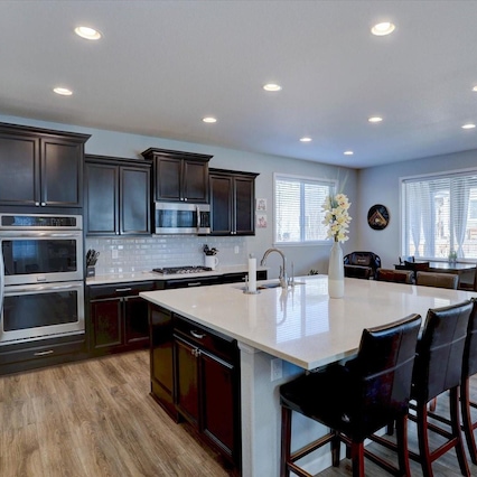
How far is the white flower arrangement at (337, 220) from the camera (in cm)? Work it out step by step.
Endpoints: (337, 193), (339, 242)
Physical size ≈ 36.1 cm
Apparent size = √((339 − 337)² + (242 − 193)²) = 49 px
Focal length ≈ 380 px
Distance = focal length × physical size / apparent size = 380 × 36.1 / 49 = 280.0 cm
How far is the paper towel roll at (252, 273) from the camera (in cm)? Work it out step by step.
Endpoints: (252, 256), (251, 293)
Physical size ≈ 29.6 cm
Apparent size = √((252 − 251)² + (293 − 256)²) = 37 px
Distance = focal length × physical size / apparent size = 380 × 29.6 / 37 = 304.0 cm
